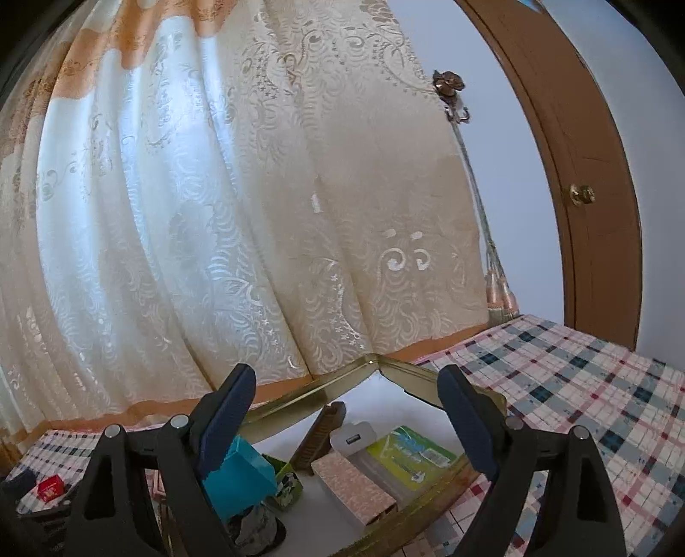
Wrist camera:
More than 280 millimetres between the camera and the small green tin at [285, 480]?
Answer: no
Any idea how far pixel [225, 144] is from the green packet at [411, 456]?
Answer: Approximately 414 millimetres.
Depth of the green packet at [411, 456] from the viewer?
Answer: Its depth is about 172 millimetres.
What's the z-distance of the curtain at [257, 214] from the camera?
Answer: I'd estimate 310 millimetres.
Distance, the white adapter at [353, 437] to the curtain at [257, 214]?
Answer: Estimated: 275 millimetres.
How far does the pink patterned box at [353, 486] lie from the point of view of this shot?
Answer: Somewhere near 142 millimetres.
I'm trying to tell which is farther from the camera, the brown bar at [321, 433] or the teal block at [240, 478].
Answer: The brown bar lies farther out.
Determine the additional camera distance of pixel [432, 332] over pixel [260, 323].
Answer: Approximately 51 millimetres.
